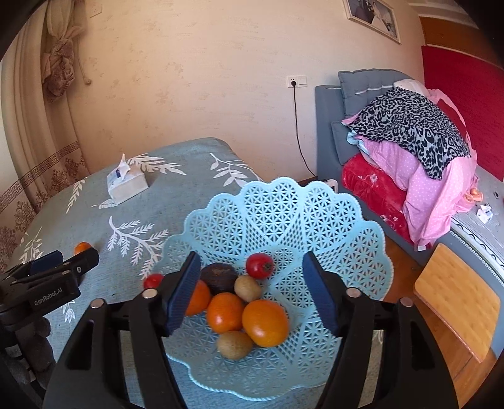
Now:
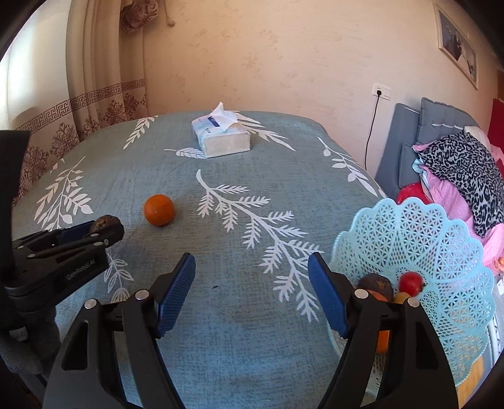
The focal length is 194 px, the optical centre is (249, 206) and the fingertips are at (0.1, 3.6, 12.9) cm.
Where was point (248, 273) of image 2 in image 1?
[131, 282]
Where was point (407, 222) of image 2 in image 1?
[255, 207]
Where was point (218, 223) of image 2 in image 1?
[118, 252]
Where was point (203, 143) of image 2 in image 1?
[111, 195]
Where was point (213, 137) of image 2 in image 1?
[116, 187]
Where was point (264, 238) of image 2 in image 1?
[144, 255]
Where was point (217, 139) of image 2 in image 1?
[119, 187]
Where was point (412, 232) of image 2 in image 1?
[264, 214]
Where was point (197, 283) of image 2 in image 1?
[105, 294]
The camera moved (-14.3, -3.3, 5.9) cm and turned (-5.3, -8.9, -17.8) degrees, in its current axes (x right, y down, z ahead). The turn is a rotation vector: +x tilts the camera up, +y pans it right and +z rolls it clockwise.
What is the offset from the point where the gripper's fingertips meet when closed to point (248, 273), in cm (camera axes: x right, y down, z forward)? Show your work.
In image 1: (131, 282)
Lens distortion: too large to triangulate
Depth by eye ≈ 18.3 cm
Right of the camera ≈ -0.2 cm
Down from the camera ≈ 6.6 cm
From the fingertips = (right, down, depth) - fingertips = (-0.2, 6.6, 18.3) - (0.1, 3.6, 12.9) = (-0.3, 3.0, 5.4) cm
Between the fingers? no
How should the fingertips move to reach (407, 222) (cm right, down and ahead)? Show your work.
In image 1: (255, 207)
Lens distortion: too large to triangulate
Depth by eye ≈ 17.3 cm
Right of the camera ≈ 18.7 cm
Down from the camera ≈ 1.9 cm
From the fingertips = (right, down, depth) - fingertips = (18.7, 1.9, 17.3) - (0.1, 3.6, 12.9) = (18.6, -1.7, 4.4) cm
Between the fingers? no
